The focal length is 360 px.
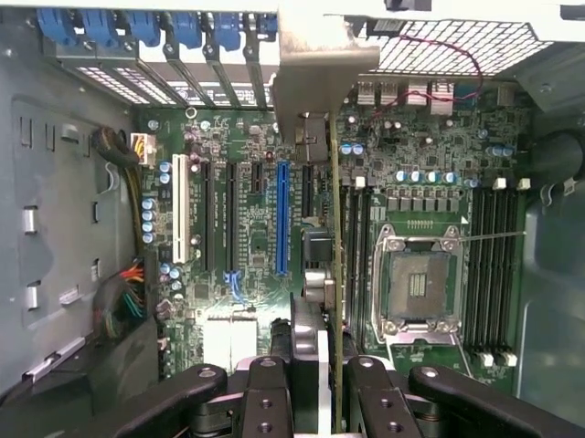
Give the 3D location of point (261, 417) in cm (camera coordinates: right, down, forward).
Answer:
(-0.6, 4.2, 7.7)

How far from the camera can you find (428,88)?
0.875 ft

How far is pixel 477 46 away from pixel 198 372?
0.720ft

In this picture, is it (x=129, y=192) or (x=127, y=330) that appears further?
(x=129, y=192)

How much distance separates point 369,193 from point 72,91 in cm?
21.2

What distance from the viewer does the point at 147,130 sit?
0.947 feet

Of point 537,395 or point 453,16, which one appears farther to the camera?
point 537,395

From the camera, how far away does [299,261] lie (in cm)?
29.9

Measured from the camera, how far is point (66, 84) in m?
0.201

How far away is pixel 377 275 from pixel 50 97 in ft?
0.835

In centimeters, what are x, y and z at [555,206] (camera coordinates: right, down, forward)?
(20.3, -1.3, 27.4)

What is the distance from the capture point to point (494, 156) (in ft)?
0.977

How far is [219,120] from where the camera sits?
290mm

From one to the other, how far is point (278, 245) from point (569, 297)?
0.717ft

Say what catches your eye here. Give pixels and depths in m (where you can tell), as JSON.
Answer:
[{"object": "green motherboard", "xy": [248, 164], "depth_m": 0.293}, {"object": "empty processor socket", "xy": [416, 284], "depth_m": 0.305}, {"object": "gpu", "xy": [335, 229]}]

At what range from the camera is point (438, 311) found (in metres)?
0.305

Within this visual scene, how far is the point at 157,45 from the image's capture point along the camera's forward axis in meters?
0.179
